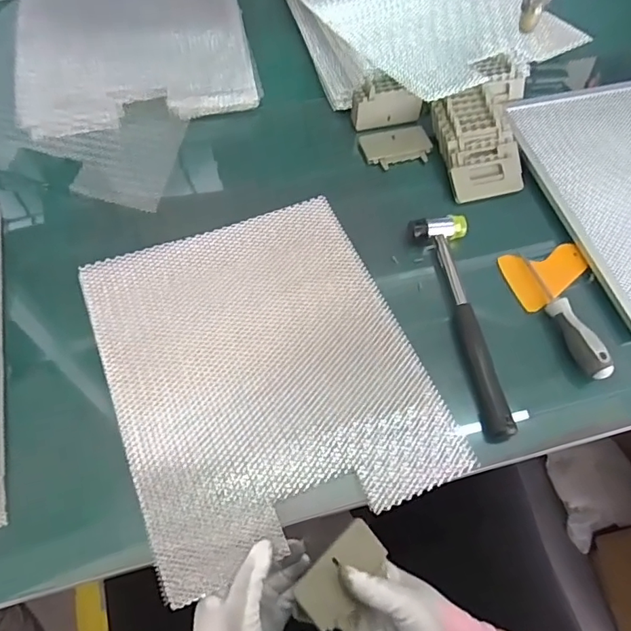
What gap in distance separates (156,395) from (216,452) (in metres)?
0.08

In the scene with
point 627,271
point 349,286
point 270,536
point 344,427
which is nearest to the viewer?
point 270,536

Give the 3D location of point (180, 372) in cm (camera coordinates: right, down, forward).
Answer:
(-12.6, 5.3, 48.0)

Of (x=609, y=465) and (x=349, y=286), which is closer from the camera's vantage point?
(x=349, y=286)

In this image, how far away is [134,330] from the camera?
1.626 ft

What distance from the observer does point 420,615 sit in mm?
406

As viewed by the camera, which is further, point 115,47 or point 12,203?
point 12,203

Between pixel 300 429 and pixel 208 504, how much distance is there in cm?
9.9

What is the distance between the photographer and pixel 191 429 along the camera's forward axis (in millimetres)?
453

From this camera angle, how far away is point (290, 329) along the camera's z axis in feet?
1.68

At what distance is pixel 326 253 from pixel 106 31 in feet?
1.33

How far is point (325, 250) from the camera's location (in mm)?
553

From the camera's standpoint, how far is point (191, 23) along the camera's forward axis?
2.157 feet

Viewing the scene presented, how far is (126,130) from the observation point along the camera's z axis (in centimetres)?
59.7

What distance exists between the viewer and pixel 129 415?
0.45m

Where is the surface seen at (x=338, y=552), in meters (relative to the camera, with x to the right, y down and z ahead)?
(0.020, 0.202, 0.440)

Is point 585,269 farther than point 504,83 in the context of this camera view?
No

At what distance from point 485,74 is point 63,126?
0.51m

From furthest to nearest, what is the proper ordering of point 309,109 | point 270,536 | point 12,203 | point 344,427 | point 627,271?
point 12,203 → point 627,271 → point 309,109 → point 344,427 → point 270,536

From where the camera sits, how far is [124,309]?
1.653ft

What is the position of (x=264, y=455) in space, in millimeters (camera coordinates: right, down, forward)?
(-45, 122, 449)

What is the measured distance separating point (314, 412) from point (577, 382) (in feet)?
0.88

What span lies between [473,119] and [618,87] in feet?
0.99
